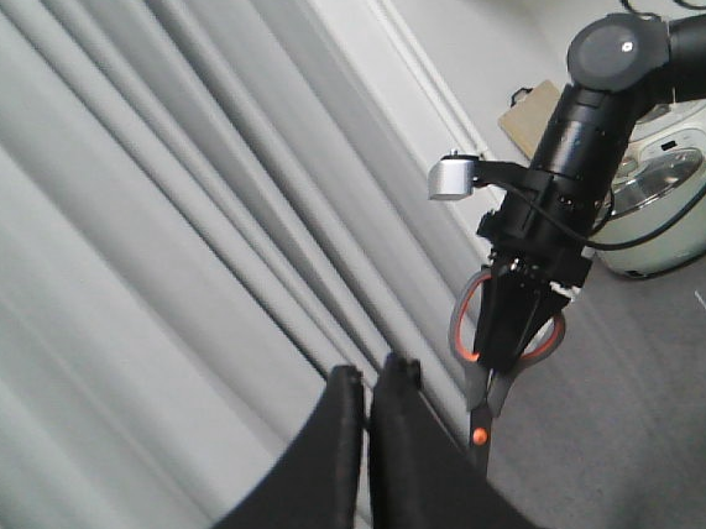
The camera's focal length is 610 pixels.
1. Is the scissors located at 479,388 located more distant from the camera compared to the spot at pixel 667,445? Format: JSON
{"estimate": false}
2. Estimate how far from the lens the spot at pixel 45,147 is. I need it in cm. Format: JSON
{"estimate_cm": 67.4}
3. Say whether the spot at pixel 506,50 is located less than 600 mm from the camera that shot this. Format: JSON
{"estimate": false}
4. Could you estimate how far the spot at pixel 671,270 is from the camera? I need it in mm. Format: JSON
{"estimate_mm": 1064}
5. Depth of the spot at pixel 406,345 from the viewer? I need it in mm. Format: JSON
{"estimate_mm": 959}
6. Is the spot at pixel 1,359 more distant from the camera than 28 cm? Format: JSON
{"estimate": true}
